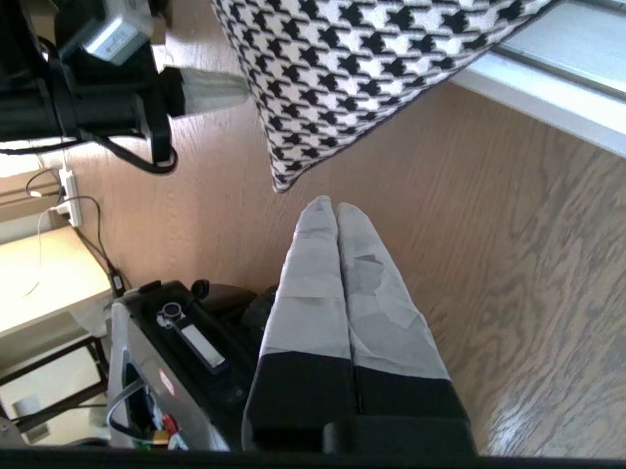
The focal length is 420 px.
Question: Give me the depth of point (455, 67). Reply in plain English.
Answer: In camera coordinates, point (455, 67) has a depth of 248mm.

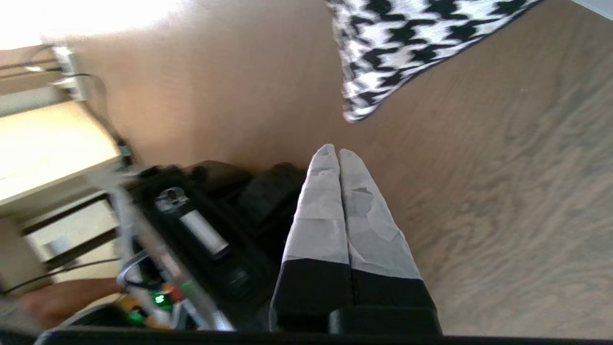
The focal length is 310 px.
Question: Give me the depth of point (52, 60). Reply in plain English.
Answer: In camera coordinates, point (52, 60) has a depth of 1243mm.

